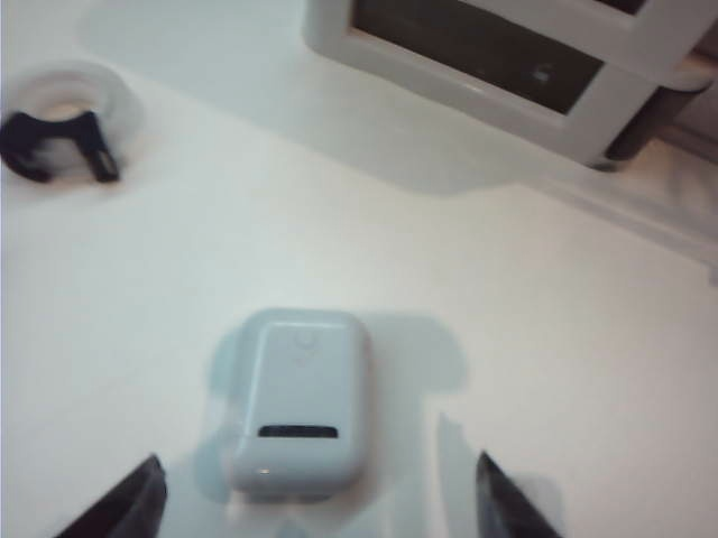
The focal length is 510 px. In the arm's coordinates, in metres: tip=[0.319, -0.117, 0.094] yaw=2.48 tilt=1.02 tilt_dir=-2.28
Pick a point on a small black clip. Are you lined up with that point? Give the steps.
Small black clip: at (24, 131)
Spot straight below the gripper: (316, 498)
Error right in the picture ≈ -0.108 m
Error up in the picture ≈ 0.110 m
Picture right, in the arm's axes = (cos(yaw), sin(yaw)) = (cos(2.48), sin(2.48)) = (-0.789, 0.614)
Picture up, in the arm's axes = (-sin(yaw), cos(yaw)) = (-0.614, -0.789)
Move = error right * picture right + error up * picture up = -0.108 * (-0.789, 0.614) + 0.110 * (-0.614, -0.789) = (0.018, -0.153) m
New position = tip + move = (0.319, -0.117) + (0.018, -0.153) = (0.337, -0.270) m
Distance to move = sqrt(0.018^2 + (-0.153)^2) = 0.154 m
Lined up (within 0.02 m)? 0.154 >= 0.02, so no
